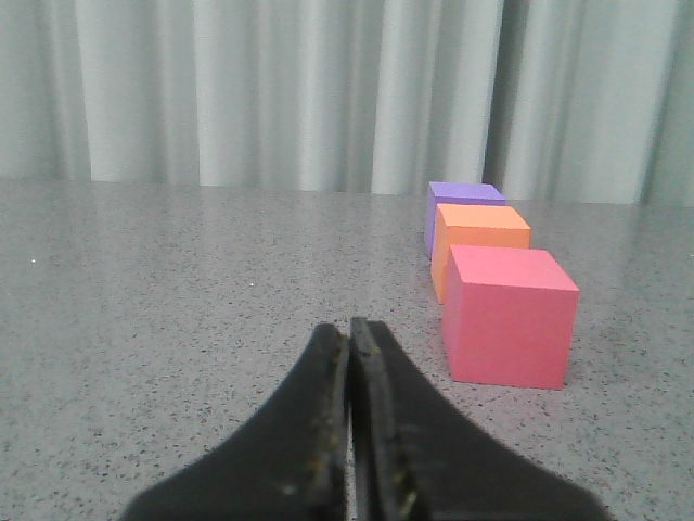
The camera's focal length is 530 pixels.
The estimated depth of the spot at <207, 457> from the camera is three inches.
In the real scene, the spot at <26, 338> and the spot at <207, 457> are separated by thirteen inches, point to point.
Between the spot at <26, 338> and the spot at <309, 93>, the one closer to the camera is the spot at <26, 338>.
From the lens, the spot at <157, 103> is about twenty-eight inches away.
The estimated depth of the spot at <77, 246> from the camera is nineteen inches.
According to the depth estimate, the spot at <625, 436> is ten inches from the camera.
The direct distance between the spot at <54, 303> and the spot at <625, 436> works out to fourteen inches.
